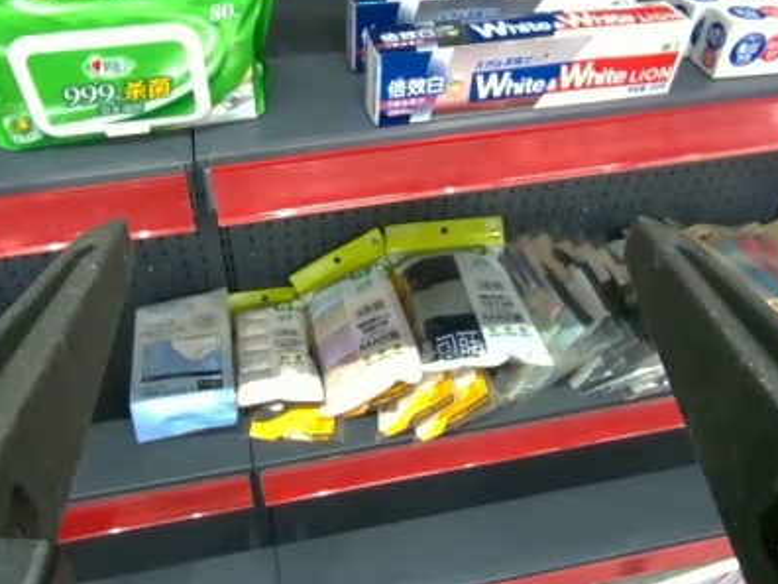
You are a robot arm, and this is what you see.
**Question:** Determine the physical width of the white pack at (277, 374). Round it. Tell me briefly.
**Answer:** Looks like 8 centimetres.

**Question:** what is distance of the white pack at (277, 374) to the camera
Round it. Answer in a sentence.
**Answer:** The white pack at (277, 374) sits about 73 centimetres away.

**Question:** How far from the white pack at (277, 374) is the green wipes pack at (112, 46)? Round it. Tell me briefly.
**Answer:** Estimated: 43 centimetres.

